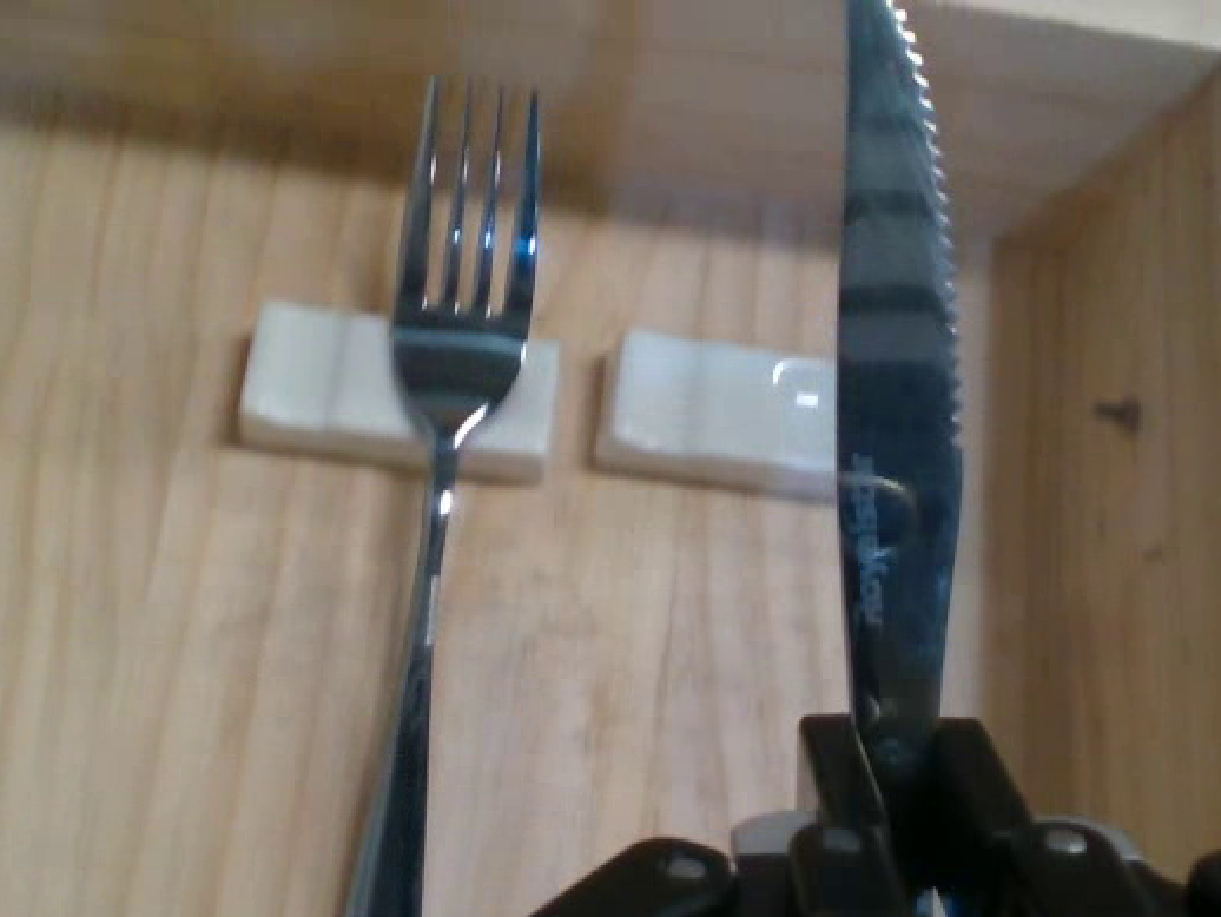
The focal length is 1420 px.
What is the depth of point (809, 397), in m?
0.354
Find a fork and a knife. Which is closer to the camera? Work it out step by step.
Fork: pixel (458, 342), depth ≈ 33.6 cm
Knife: pixel (899, 307), depth ≈ 17.8 cm
Comparison: 17.8 < 33.6
Answer: knife
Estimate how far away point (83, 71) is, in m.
0.356
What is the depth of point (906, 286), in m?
0.178
